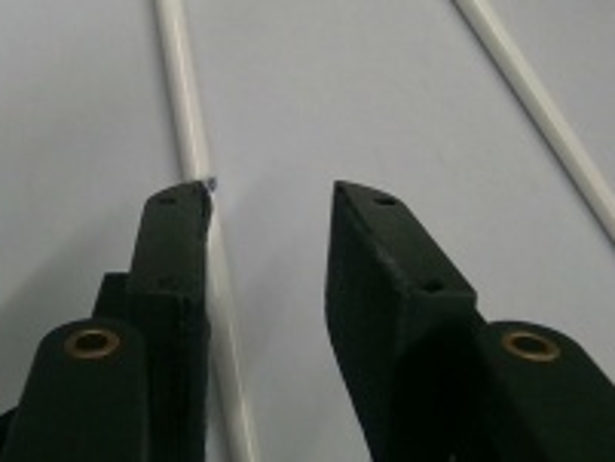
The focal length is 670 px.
10 centimeters: is the point at (65,163) farther than that from the camera? Yes or no?
=> yes
20 centimeters: is the point at (243,218) farther than that from the camera? Yes or no?
=> no
5 centimeters: is the point at (420,243) farther than that from the camera? Yes or no?
=> yes
9 centimeters: is the point at (567,414) farther than that from the camera? Yes or no?
=> no
